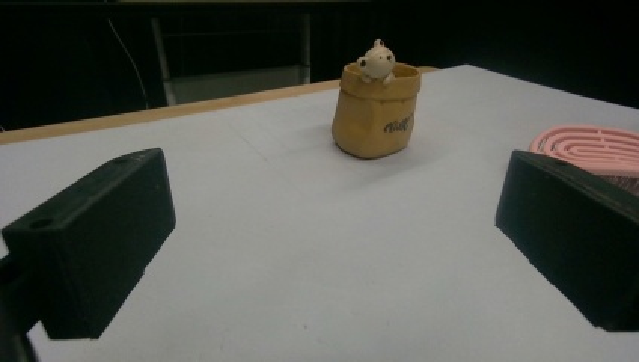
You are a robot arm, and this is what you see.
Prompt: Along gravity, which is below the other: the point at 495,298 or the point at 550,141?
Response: The point at 495,298 is lower.

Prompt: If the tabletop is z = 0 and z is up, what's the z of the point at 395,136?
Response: It's 0.9 inches up.

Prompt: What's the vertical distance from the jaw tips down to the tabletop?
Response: I'd estimate 4.0 inches.

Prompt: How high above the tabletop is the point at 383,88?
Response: Its height is 2.7 inches.

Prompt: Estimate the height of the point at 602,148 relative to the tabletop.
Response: Its height is 1.4 inches.

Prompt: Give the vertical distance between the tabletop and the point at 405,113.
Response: Its height is 1.7 inches.

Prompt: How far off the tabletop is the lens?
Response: The camera is at 6.1 inches.

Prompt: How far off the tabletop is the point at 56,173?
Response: It's 0.0 inches up.

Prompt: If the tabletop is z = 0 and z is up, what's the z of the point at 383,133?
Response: Its height is 1.1 inches.

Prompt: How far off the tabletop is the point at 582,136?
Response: It's 1.5 inches up.

